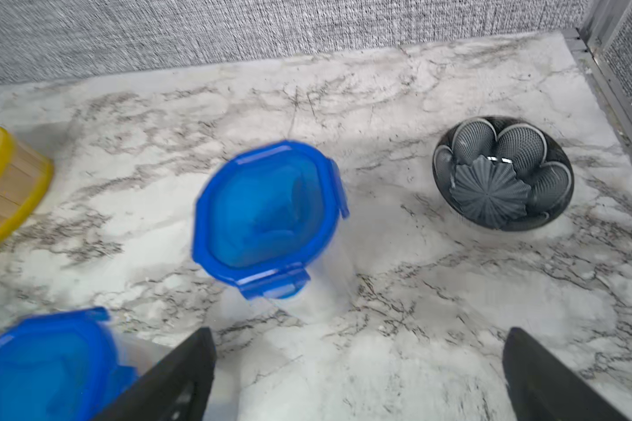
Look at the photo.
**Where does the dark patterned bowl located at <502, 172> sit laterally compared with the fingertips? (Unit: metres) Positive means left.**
-0.14

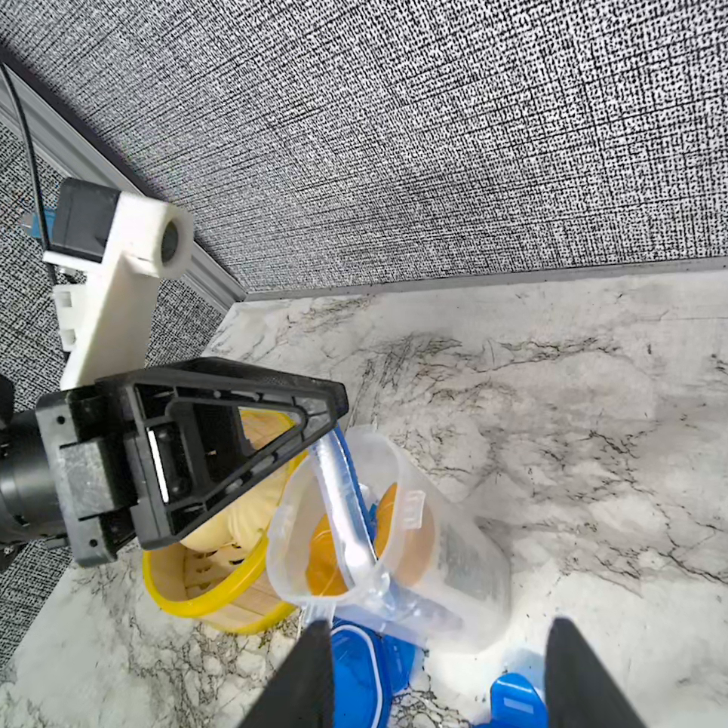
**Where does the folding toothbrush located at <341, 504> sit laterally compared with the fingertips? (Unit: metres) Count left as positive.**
0.05

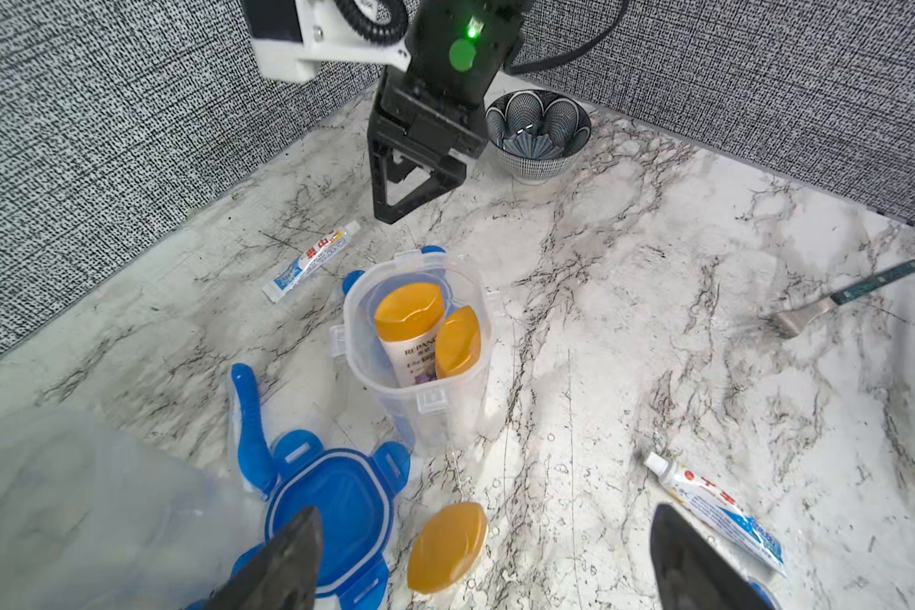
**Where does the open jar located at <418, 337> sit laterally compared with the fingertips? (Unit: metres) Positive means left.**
0.03

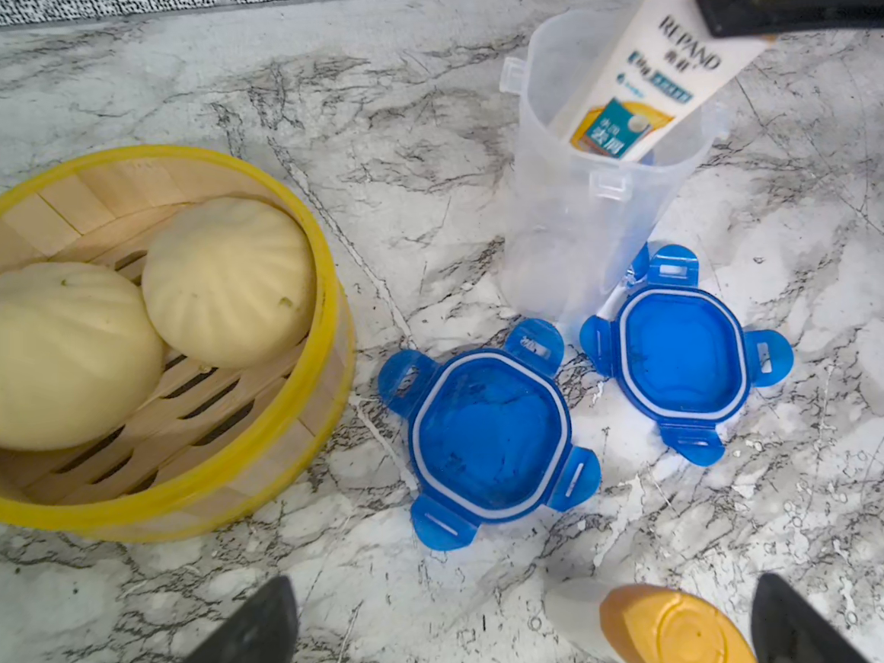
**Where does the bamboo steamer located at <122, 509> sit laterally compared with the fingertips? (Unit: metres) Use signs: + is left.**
0.14

